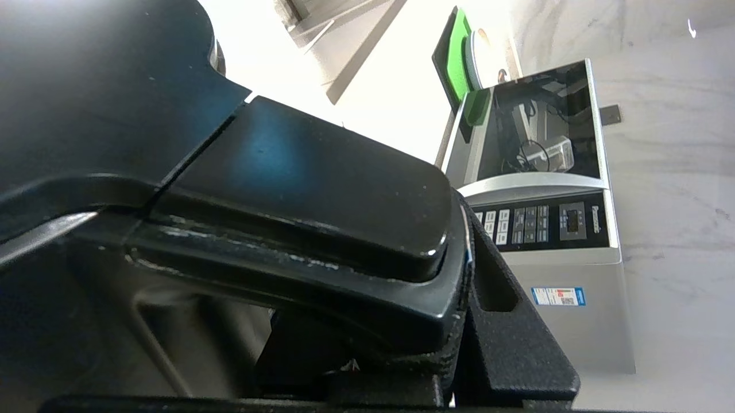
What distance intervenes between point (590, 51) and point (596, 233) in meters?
1.201

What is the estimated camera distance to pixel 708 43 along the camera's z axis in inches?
43.96

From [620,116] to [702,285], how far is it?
23.30 inches

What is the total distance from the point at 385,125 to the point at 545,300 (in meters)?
0.364

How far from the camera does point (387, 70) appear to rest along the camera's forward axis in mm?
643

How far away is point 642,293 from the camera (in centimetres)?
72.5

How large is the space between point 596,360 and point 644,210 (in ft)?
1.368

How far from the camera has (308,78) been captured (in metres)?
0.474

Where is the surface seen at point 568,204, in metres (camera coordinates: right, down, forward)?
(0.268, -0.009, 0.498)

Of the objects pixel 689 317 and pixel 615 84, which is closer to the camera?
pixel 689 317

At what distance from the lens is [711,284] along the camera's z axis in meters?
0.681

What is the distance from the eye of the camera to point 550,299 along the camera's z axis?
0.530 metres

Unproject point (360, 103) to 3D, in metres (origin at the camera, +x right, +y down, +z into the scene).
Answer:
(-0.014, -0.167, 0.575)

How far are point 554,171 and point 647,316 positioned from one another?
1.272 feet

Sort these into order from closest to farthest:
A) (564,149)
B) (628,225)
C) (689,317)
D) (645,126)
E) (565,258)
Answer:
(565,258) < (564,149) < (689,317) < (628,225) < (645,126)

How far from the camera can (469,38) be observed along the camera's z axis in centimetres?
95.7

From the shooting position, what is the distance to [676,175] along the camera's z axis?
2.838 feet

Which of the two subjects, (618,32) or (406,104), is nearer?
(406,104)

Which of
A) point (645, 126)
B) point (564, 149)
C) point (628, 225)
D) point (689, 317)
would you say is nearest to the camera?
point (564, 149)

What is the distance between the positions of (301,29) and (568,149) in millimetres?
1216

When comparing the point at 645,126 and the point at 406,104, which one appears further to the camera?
the point at 645,126

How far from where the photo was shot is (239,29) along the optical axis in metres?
0.390

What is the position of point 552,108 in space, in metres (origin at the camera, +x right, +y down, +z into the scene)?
(0.328, -0.184, 0.659)
